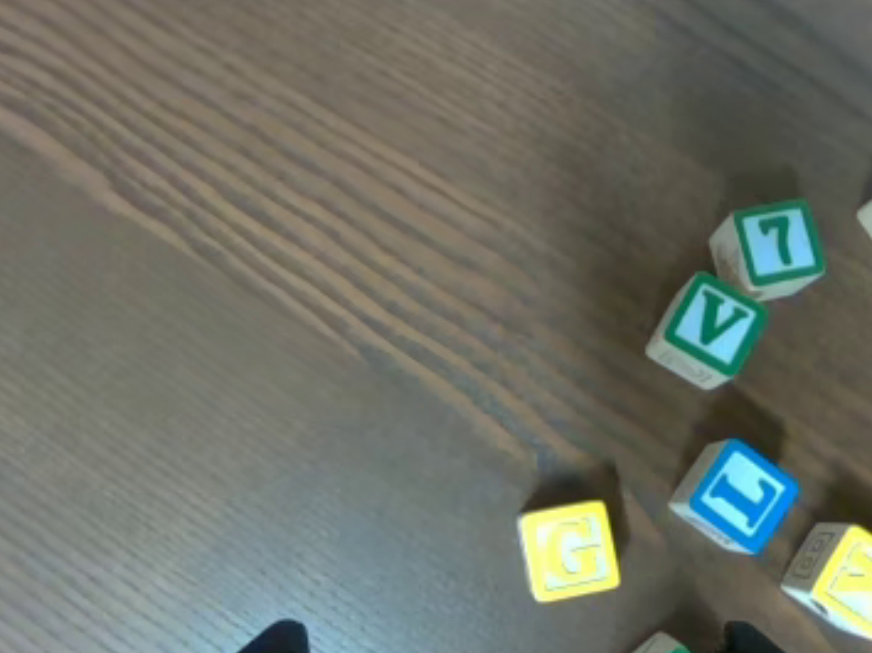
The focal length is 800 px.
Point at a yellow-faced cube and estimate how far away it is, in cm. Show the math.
Pixel: (565, 533)
Opposite edges: (560, 509), (578, 596)
Size in the image = √((578 - 560)² + (596 - 509)²) = 89 px
Physical size ≈ 3.0 cm
Distance from the camera = focal length × physical size / size in the image = 800 × 3.0 / 89 = 27.0 cm
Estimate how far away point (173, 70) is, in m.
0.328
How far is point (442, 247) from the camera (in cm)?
32.1
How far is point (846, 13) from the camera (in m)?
0.343
